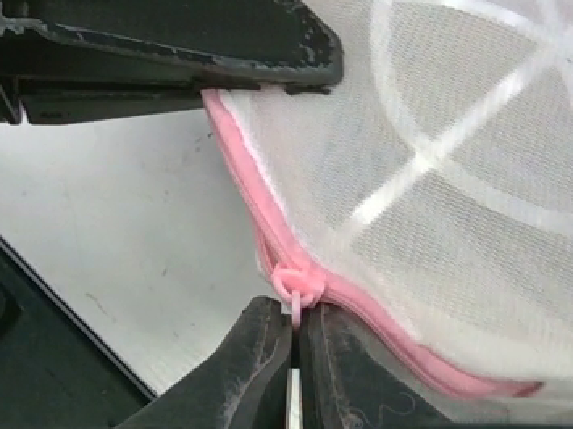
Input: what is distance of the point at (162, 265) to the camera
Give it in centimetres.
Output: 32.8 centimetres
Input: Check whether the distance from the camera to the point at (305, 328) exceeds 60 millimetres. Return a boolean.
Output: true
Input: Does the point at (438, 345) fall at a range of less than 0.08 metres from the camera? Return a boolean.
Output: false
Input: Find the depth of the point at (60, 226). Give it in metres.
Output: 0.352 metres
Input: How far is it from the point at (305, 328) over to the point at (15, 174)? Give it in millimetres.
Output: 286 millimetres
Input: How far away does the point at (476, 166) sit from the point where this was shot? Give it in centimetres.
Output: 15.7 centimetres
